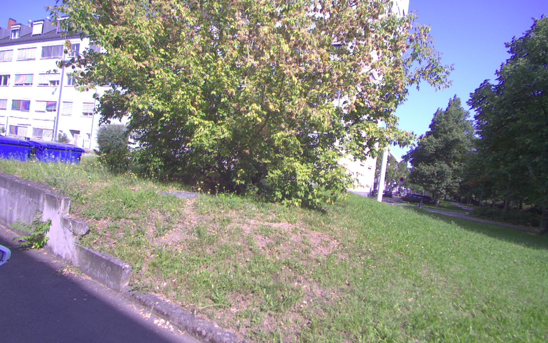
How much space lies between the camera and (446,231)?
7.39 m

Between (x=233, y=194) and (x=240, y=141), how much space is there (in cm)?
112

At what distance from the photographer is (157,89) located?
6084 millimetres

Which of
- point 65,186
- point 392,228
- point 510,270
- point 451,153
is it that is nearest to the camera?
point 65,186

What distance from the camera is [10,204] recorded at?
15.2ft

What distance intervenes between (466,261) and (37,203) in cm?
705

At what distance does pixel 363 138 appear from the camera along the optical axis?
7.63m

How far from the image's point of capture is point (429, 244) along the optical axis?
563 centimetres

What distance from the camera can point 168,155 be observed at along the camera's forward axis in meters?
6.55

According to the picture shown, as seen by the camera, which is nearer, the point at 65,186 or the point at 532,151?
the point at 65,186

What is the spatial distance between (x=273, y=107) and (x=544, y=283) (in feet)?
17.3

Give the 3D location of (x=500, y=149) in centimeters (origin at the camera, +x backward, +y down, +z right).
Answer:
(-1760, -180, 1408)

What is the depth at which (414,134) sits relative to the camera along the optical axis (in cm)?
633

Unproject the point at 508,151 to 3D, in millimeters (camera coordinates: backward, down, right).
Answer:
(-16072, -1521, 13292)

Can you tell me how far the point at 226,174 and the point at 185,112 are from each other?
87.0 inches

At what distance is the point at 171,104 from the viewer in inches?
233

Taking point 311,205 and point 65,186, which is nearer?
point 65,186

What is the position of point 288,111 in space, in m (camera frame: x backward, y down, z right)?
(-5.59, -1.30, 0.26)

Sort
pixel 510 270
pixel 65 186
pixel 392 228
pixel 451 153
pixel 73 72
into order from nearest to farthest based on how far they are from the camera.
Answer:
pixel 65 186 < pixel 510 270 < pixel 392 228 < pixel 73 72 < pixel 451 153

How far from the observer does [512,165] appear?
15.6 meters

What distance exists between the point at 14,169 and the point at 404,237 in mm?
8171

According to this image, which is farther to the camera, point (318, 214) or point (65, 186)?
point (318, 214)

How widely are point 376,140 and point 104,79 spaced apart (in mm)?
6830
